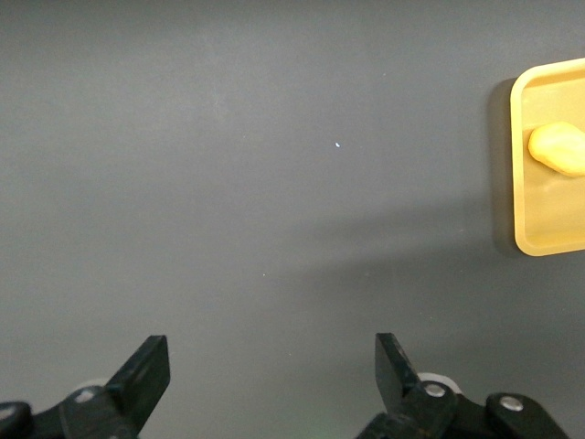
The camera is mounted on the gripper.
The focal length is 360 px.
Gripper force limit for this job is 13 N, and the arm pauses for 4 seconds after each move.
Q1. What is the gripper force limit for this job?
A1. The gripper force limit is 13 N.

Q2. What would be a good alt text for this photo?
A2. A robot gripper above a grey surface with a yellow object in a yellow tray at the right edge.

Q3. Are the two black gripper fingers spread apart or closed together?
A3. Spread apart

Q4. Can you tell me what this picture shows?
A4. Two black gripper fingers reach in from the bottom over a plain grey surface, and a yellow tray holding a smooth yellow object is partly in view on the right.

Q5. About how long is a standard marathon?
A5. A standard marathon is about 42.2 kilometres long.

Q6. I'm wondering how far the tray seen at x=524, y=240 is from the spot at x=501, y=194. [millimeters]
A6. 74

